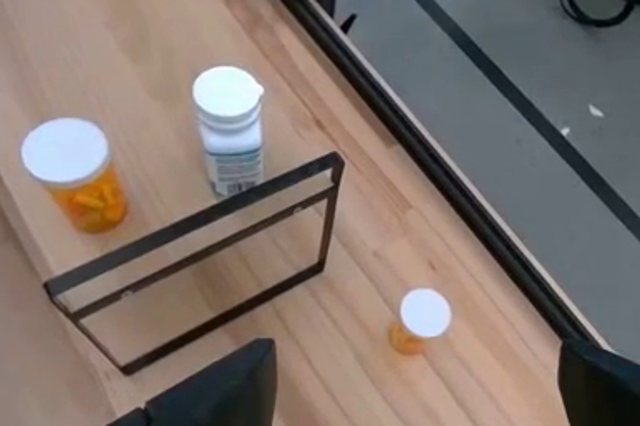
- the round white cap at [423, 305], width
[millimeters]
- 44 millimeters
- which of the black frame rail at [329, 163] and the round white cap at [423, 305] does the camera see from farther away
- the round white cap
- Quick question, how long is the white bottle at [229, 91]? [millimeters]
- 82 millimeters
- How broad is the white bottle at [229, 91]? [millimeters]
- 37 millimeters
